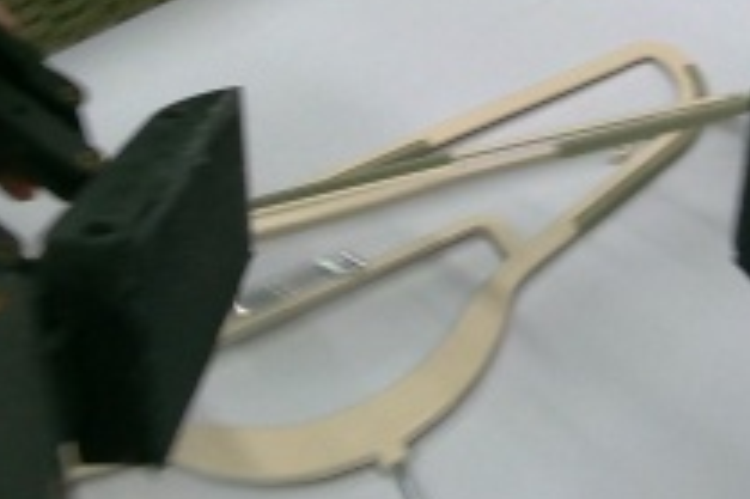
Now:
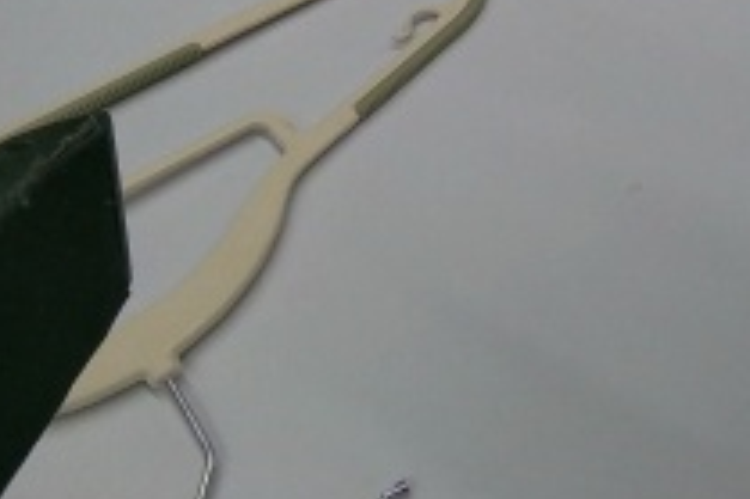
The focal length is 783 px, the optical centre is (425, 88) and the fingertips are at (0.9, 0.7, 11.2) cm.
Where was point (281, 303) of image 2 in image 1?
[497, 408]
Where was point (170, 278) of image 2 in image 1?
[401, 366]
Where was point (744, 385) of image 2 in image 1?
out of view
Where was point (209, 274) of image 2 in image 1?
[437, 369]
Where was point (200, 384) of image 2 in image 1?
[424, 473]
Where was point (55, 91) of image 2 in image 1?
[299, 171]
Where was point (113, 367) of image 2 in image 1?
[350, 445]
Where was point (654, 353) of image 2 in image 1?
out of view
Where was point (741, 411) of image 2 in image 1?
out of view
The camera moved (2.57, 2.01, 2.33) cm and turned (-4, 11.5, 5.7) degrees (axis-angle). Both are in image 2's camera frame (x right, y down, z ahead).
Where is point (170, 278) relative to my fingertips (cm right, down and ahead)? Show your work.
Same point in image 1: (401, 366)
Lens distortion: small
Corrected for the turn = (401, 366) rotated by (4, -11.5, -5.7) degrees = (269, 320)
Disparity in x = 269 - 170 = 99 px
Pixels from centre = 269 - 425 = -156 px
Depth = (focal length * move right - pixels from centre * move ahead) / disparity = (783 * 2.57 - (-156) * 2.33) / 99 = (2012.31 - (-363.48)) / 99 = 2375.79 / 99 = 24.0 cm
Right of the camera = (x - centre x) * depth / focal length = (170 - 425) * 24.0 / 783 = -7.8 cm
Down from the camera = (y - centre y) * depth / focal length = (278 - 88) * 24.0 / 783 = 5.8 cm
From the fingertips = (right, down, depth) - fingertips = (-7.8, 5.8, 24.0) - (0.9, 0.7, 11.2) = (-8.7, 5.1, 12.8) cm
If I closed now, would that point be between the fingertips? no
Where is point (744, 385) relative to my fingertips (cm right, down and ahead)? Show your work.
Same point in image 1: out of view, so can't triangulate
Depth by eye: about 20.4 cm
Right of the camera = (x - centre x) * depth / focal length = (744 - 425) * 20.4 / 783 = 8.3 cm
Down from the camera = (y - centre y) * depth / focal length = (385 - 88) * 20.4 / 783 = 7.7 cm
From the fingertips = (right, down, depth) - fingertips = (8.3, 7.7, 20.4) - (0.9, 0.7, 11.2) = (7.4, 7.0, 9.2) cm
If I closed now, would that point be between the fingertips? no
